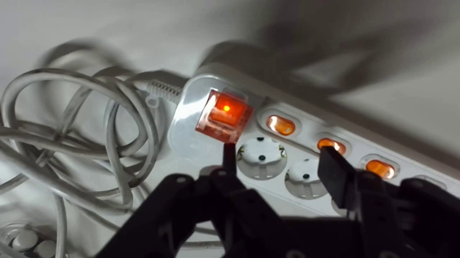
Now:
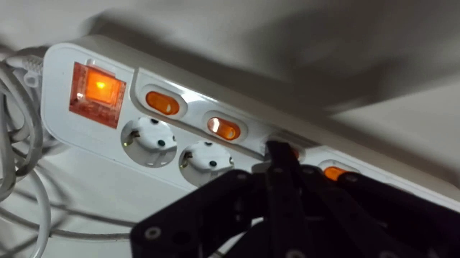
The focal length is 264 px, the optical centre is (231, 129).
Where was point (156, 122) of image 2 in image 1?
[262, 139]
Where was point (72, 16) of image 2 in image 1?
[193, 47]
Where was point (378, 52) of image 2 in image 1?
out of view
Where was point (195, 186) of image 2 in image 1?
[295, 197]
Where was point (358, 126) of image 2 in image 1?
[435, 145]
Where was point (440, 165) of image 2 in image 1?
out of view
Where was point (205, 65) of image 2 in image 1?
[305, 91]
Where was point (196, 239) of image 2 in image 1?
on the gripper
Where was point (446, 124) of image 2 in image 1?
out of view
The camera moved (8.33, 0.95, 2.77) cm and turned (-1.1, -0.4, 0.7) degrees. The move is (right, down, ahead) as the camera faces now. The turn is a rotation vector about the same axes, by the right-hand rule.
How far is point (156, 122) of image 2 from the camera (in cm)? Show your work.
Same point in image 1: (262, 139)
Lens distortion: small
Without the rotation = (262, 139) rotated by (1.1, 0.4, -0.7) degrees = (264, 134)
Shift in x = 264 − 156 = 108 px
Pixels from centre = 264 − 231 = 33 px
Depth = (focal length × move right − pixels from centre × move ahead) ÷ shift = (264 × 8.33 − 33 × 2.77) ÷ 108 = (2199.12 − 91.41) ÷ 108 = 2107.71 ÷ 108 = 19.5 cm
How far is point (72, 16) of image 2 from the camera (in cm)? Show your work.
Same point in image 1: (193, 47)
Lens distortion: small
Without the rotation = (193, 47) rotated by (1.1, 0.4, -0.7) degrees = (194, 42)
Shift in x = 194 − 72 = 122 px
Pixels from centre = 194 − 231 = -37 px
Depth = (focal length × move right − pixels from centre × move ahead) ÷ shift = (264 × 8.33 − (-37) × 2.77) ÷ 122 = (2199.12 − (-102.49)) ÷ 122 = 2301.61 ÷ 122 = 18.9 cm
